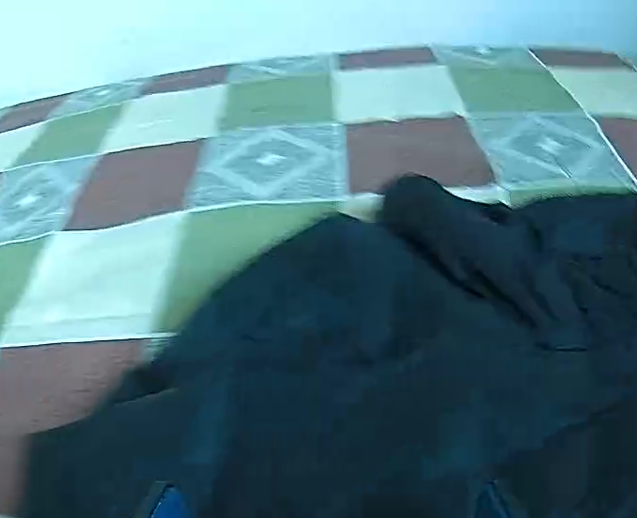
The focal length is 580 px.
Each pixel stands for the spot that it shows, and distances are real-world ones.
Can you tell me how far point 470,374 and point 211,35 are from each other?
52.6 centimetres

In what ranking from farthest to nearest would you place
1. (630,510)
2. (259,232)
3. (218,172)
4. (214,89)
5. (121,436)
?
1. (214,89)
2. (218,172)
3. (259,232)
4. (121,436)
5. (630,510)

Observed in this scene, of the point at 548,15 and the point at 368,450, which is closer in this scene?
the point at 368,450

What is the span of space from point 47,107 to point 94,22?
4.49 inches

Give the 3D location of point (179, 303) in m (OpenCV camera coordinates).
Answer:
(-0.072, 0.022, 0.293)

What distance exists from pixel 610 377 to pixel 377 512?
0.10m

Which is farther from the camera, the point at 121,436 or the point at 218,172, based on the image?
the point at 218,172

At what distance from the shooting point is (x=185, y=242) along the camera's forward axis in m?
0.34

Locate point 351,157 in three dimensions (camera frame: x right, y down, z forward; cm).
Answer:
(2.2, -7.0, 39.3)

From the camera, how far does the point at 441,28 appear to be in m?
0.57

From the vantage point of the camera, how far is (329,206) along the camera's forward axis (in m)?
0.35

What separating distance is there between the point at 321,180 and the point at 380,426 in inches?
8.46

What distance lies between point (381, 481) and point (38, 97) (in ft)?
2.21

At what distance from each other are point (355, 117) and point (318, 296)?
251 mm

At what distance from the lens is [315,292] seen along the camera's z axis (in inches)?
9.06

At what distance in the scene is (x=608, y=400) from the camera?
0.19 m

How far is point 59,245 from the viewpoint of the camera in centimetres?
35.5

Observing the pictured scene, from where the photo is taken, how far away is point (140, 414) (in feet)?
0.66

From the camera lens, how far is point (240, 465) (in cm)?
18.1

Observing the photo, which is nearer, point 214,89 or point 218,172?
point 218,172

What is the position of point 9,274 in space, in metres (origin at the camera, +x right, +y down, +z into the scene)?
(-0.201, 0.003, 0.339)

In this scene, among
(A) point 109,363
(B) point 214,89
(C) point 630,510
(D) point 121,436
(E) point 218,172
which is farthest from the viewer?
(B) point 214,89

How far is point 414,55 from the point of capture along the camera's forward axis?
54.8 centimetres
